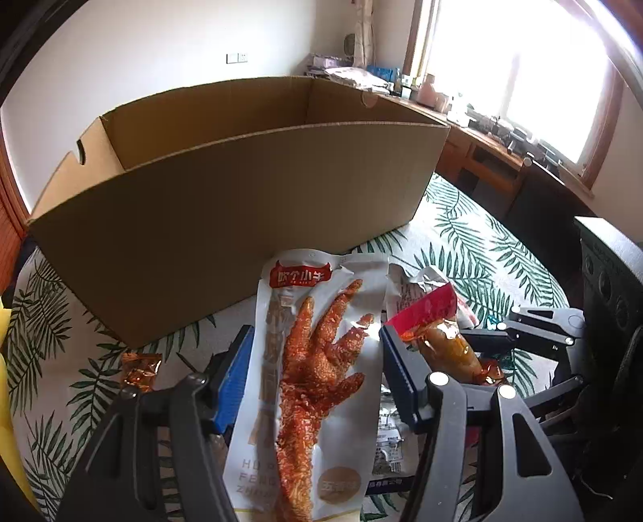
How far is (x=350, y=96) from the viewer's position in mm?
256

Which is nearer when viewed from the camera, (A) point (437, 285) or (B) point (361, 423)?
(B) point (361, 423)

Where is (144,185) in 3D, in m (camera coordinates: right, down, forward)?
(-0.068, -0.032, 0.075)

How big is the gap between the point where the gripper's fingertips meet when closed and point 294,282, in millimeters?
30

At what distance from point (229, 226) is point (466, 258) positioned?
24.8 cm

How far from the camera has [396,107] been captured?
216 mm

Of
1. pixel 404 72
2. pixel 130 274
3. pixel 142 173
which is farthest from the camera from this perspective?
pixel 404 72

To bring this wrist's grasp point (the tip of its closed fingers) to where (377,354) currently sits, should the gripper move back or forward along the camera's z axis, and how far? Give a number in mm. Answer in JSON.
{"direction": "back", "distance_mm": 25}

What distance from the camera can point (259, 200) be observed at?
12.0 centimetres

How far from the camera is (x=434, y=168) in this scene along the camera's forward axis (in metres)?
0.213

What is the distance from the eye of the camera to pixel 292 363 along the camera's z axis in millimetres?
100

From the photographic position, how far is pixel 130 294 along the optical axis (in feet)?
0.342

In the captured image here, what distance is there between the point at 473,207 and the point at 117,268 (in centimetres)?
43.0

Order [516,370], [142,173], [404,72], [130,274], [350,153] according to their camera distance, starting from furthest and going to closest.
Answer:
[404,72]
[516,370]
[350,153]
[130,274]
[142,173]

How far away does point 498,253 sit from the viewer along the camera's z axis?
0.264m

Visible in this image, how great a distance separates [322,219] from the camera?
0.544ft

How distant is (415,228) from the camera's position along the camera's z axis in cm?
26.7

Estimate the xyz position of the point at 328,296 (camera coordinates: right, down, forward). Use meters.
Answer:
(0.004, 0.015, 0.126)

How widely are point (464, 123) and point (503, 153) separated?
32.1cm

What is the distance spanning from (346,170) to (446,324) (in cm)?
12.1

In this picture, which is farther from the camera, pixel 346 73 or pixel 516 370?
pixel 346 73

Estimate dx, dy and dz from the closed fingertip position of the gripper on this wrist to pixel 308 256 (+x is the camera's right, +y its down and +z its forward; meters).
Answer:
(-0.007, -0.041, 0.017)

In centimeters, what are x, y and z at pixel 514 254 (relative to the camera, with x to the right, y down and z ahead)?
(27.6, -1.8, 27.1)

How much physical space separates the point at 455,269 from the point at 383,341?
172 millimetres

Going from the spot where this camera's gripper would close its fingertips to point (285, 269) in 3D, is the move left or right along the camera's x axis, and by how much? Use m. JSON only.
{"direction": "left", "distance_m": 0.020}

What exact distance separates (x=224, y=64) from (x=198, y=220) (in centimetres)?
197.6

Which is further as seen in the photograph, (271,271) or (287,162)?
(271,271)
